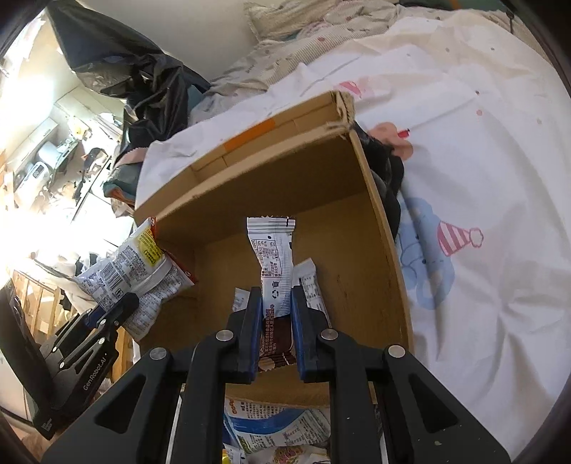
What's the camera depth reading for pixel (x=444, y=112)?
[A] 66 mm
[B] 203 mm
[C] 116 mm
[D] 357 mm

B

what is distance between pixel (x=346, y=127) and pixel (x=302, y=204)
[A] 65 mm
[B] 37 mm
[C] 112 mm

C

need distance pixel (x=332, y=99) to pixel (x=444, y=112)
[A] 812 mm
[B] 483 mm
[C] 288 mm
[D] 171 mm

D

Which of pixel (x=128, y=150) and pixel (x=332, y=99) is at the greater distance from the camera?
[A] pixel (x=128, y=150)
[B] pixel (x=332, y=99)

A

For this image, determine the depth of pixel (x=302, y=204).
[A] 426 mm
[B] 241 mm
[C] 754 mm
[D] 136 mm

B

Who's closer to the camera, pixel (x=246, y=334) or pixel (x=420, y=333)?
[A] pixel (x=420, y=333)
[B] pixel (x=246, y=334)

B

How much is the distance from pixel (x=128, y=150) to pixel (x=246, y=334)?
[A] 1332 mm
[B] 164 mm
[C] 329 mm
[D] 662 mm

D

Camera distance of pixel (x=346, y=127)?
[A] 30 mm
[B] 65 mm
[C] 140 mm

C

